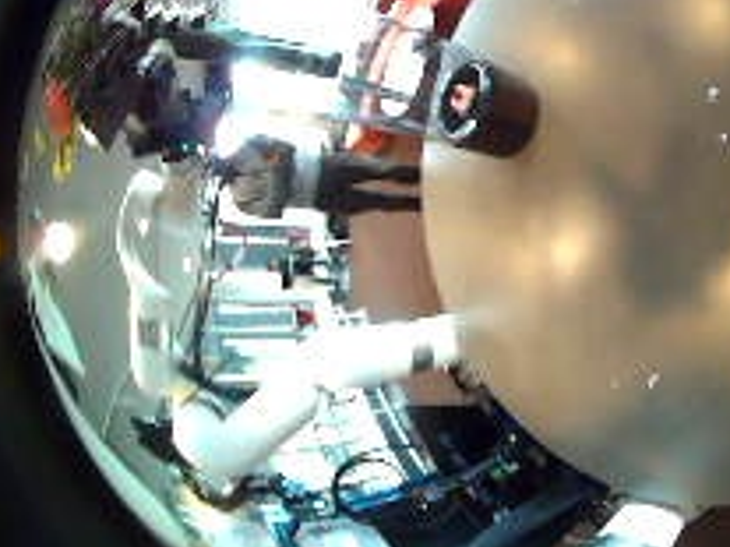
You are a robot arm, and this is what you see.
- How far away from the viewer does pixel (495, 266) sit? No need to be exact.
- Roughly 34 cm from the viewpoint.
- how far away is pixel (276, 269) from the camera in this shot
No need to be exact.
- Around 493 cm.
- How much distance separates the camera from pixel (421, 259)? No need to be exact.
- It's 225 cm away.
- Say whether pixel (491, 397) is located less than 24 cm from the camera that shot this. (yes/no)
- No
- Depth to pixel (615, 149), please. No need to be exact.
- Roughly 14 cm from the viewpoint.
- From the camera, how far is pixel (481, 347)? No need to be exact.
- Close to 39 cm.
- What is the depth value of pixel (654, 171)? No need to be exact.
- It's about 11 cm away.
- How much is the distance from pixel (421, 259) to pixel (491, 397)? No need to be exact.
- Looks like 180 cm.
